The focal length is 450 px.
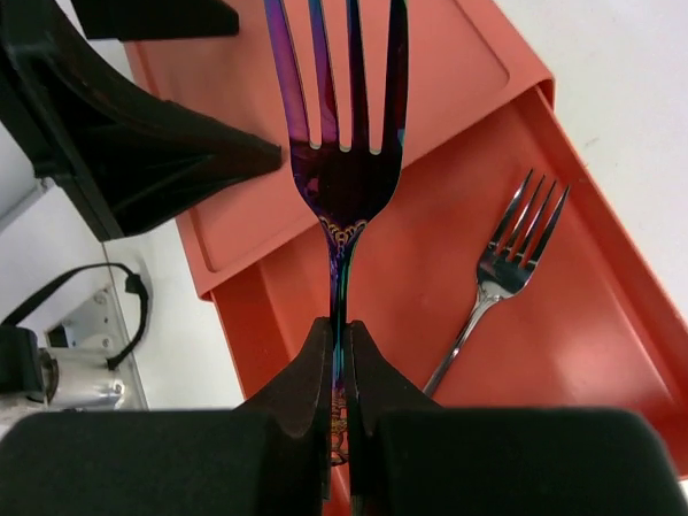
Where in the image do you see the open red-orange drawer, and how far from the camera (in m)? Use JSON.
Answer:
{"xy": [581, 325], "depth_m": 0.218}

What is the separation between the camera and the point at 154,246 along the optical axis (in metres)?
0.547

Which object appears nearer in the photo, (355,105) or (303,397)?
(303,397)

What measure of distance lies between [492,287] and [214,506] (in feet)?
0.728

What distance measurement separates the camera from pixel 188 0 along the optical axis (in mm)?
227

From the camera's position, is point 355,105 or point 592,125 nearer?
point 355,105

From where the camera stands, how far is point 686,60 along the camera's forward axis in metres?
0.345

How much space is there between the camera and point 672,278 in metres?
0.321

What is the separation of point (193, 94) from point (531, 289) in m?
0.213

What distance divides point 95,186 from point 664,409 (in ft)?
0.824

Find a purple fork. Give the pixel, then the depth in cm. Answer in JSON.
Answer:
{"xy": [340, 153], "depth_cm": 12.3}

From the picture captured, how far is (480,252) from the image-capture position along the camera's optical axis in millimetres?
242

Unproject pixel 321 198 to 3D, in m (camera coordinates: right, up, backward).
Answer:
(-0.006, 0.016, -0.125)

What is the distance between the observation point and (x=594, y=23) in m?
0.380

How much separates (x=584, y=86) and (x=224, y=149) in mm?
328

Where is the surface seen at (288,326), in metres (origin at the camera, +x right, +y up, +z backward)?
(-0.034, -0.042, -0.278)

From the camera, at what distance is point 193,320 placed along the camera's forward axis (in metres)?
0.501

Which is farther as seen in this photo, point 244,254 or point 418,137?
point 244,254

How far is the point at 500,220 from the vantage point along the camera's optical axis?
0.236m
